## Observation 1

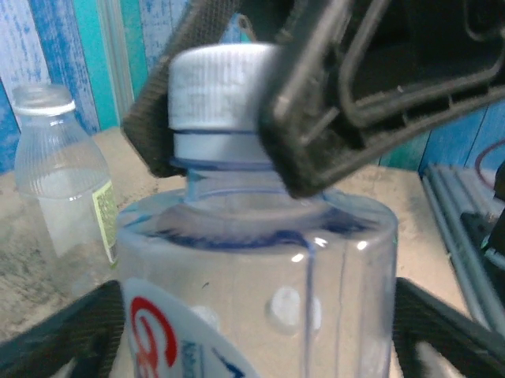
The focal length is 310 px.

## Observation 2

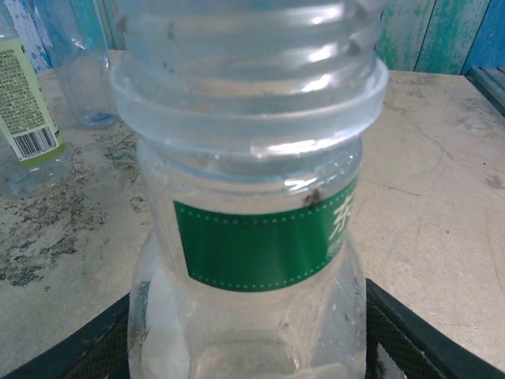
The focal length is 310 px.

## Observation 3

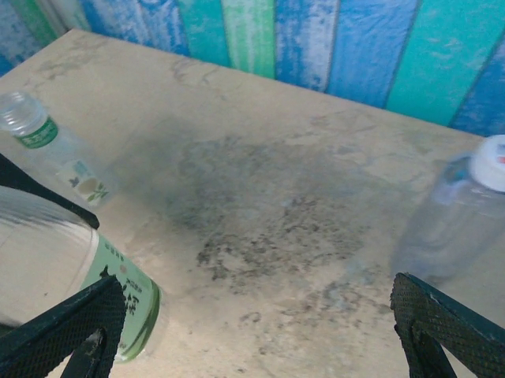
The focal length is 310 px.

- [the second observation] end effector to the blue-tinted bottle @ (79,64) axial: 264 millimetres
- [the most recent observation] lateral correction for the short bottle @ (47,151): Left 220 millimetres
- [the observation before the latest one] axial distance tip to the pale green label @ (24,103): 152 millimetres
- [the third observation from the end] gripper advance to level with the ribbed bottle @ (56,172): 147 millimetres
